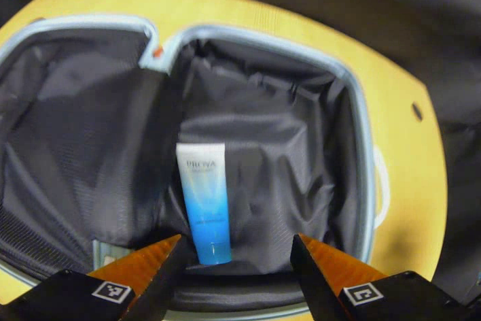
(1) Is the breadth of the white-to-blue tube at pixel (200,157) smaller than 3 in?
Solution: Yes.
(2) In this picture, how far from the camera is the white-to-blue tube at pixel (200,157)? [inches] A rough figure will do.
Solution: Somewhere near 8 in.
